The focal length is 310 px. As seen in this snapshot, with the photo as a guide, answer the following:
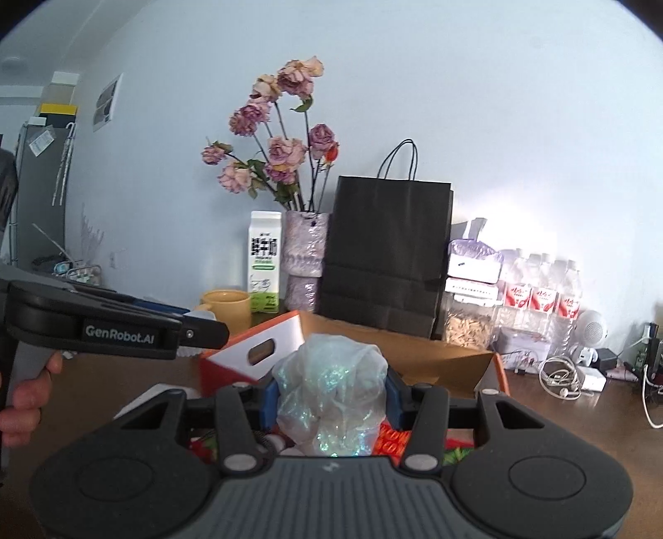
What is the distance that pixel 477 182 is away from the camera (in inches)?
23.73

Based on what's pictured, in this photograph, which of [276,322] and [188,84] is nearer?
[276,322]

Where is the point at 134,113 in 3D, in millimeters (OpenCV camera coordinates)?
(-1040, -976, 1153)

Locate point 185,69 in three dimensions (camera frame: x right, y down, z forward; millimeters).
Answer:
(-641, -1004, 951)

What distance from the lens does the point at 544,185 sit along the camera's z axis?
53.3 cm

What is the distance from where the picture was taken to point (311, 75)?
0.448 m

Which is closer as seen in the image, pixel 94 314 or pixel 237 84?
pixel 94 314

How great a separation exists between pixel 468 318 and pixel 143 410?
0.580 meters

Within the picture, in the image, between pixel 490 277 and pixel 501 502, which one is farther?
pixel 490 277

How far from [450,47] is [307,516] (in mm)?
892

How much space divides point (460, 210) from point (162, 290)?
116.7cm

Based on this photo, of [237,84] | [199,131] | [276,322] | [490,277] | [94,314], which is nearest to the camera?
[94,314]

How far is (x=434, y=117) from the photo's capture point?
0.611m

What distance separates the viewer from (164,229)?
3.655 feet

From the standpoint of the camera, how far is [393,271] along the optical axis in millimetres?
620

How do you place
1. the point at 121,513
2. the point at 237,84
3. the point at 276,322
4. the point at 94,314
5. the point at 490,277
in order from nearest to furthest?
the point at 121,513
the point at 94,314
the point at 276,322
the point at 490,277
the point at 237,84

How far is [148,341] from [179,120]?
4.170ft

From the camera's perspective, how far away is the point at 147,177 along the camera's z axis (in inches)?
44.54

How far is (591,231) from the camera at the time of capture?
0.498m

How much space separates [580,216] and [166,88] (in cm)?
161.8

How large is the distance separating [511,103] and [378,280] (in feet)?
1.767

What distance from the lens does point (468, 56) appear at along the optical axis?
53.1 centimetres

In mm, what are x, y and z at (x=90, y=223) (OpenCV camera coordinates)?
(-1577, -492, 1502)
